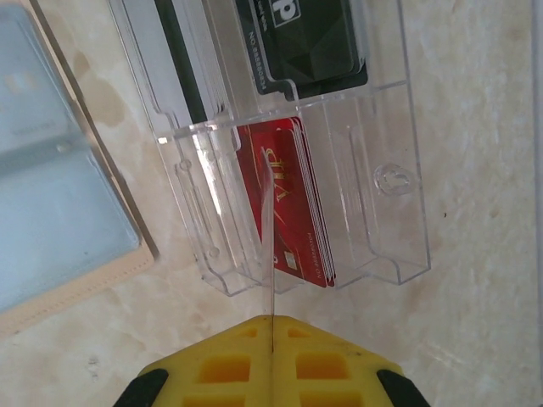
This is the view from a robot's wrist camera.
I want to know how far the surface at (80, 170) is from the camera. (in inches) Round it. 7
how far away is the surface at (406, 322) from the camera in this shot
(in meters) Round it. 0.33
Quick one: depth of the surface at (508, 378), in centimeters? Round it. 45
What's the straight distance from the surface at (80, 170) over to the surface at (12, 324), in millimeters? 92
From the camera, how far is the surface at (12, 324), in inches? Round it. 7
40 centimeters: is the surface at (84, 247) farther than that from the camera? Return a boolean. False
